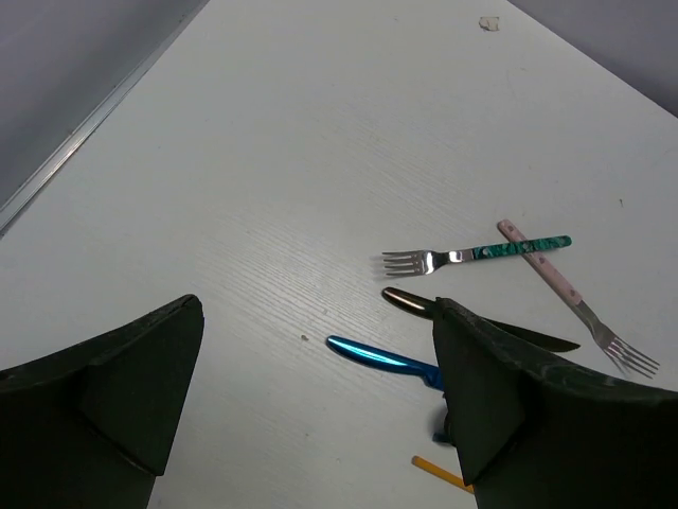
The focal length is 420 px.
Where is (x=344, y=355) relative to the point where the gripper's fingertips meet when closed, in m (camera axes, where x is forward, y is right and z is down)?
(0.218, 0.018, 0.069)

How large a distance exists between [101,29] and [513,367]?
0.438 meters

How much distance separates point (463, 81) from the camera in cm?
47.1

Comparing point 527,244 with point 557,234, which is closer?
point 527,244

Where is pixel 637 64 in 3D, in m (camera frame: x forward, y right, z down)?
(0.525, 0.391, -0.248)

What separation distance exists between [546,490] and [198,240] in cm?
33.2

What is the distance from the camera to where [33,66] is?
1.073 feet

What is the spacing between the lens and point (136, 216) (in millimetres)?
355

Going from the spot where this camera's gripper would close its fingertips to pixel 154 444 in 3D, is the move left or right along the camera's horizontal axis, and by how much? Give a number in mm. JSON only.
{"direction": "left", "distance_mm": 42}

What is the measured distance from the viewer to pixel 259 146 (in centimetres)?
39.5

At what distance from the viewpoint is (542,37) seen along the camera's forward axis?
20.39 inches

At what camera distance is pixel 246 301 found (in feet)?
1.178

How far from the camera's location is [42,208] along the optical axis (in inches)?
13.36

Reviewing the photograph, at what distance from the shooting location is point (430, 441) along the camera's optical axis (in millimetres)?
368

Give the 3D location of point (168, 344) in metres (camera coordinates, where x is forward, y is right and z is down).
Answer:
(0.120, -0.047, 0.025)

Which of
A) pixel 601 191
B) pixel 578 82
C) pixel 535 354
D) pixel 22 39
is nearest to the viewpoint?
pixel 535 354

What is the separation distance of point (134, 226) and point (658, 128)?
0.629m

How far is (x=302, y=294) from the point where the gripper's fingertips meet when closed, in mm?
224

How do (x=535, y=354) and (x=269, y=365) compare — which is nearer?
(x=535, y=354)

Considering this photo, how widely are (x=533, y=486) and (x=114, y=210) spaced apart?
0.363m

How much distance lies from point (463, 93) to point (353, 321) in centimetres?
29.0

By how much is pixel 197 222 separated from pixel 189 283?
5.5cm

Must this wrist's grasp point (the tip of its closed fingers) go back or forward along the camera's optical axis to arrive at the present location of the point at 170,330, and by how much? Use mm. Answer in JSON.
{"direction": "back", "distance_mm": 29}

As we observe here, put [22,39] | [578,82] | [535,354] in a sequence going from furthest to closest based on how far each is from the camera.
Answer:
[578,82] > [22,39] > [535,354]

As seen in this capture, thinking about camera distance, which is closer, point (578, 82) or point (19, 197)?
point (19, 197)

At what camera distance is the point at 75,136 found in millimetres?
361

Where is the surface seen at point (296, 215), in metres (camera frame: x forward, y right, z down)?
(0.388, -0.032, -0.040)
